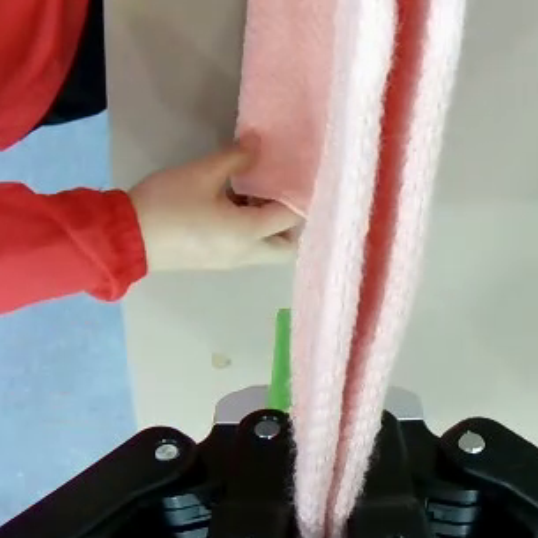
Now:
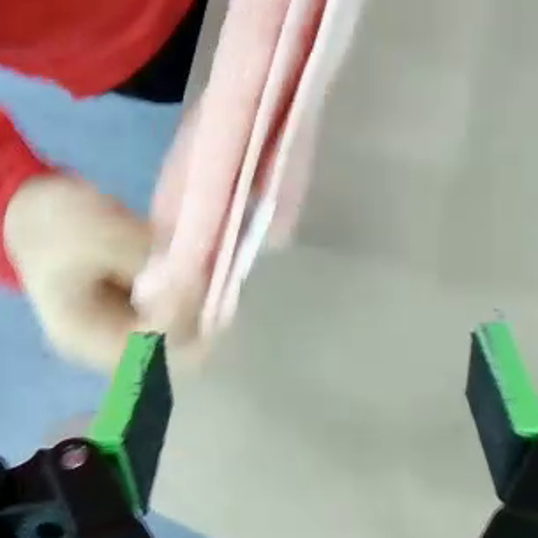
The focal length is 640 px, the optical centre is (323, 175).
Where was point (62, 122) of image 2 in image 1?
hidden
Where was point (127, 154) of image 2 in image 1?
[94, 134]
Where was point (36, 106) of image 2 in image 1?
out of view
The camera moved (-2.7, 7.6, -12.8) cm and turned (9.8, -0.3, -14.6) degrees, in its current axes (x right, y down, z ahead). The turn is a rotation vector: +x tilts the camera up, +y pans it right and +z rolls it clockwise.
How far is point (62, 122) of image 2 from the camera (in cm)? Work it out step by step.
Match in image 1: hidden, so can't triangulate
Depth ≈ 177.9 cm
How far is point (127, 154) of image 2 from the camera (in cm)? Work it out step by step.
Match in image 1: (94, 134)
Lens distortion: too large to triangulate
Depth ≈ 171.1 cm
